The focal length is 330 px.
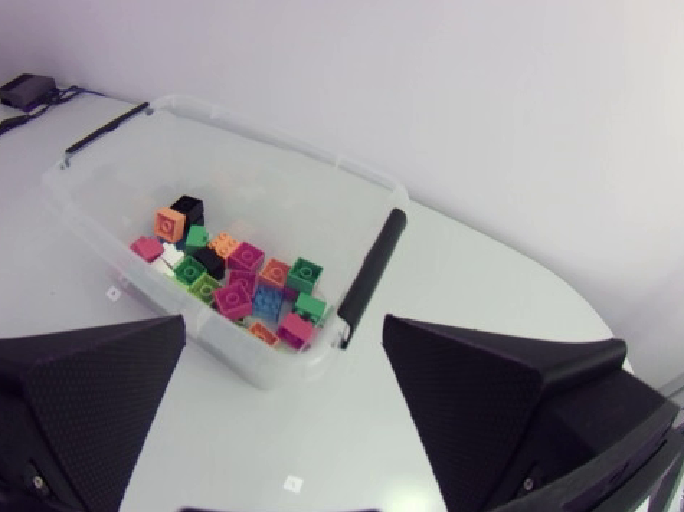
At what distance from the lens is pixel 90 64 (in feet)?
1.699

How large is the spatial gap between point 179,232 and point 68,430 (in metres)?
0.353

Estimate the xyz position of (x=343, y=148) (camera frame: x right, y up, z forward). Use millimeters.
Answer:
(6, 182, 539)

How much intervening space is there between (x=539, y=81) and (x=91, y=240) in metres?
0.539

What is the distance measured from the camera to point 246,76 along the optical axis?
19.09 inches

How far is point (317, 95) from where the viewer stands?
481 millimetres

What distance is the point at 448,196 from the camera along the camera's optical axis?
53.9cm

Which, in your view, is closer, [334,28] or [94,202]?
[94,202]

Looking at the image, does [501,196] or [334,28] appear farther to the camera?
[501,196]

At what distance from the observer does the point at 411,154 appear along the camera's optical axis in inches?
20.03

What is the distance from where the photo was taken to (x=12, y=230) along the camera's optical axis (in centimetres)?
31.3

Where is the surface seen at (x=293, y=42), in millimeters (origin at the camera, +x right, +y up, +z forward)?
(-63, 328, 422)

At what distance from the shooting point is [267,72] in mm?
470

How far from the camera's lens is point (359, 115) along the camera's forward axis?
1.597 ft

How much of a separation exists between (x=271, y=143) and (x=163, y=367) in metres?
0.258

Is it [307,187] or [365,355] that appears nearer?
[307,187]

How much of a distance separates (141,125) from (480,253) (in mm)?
515

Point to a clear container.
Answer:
[271, 144]
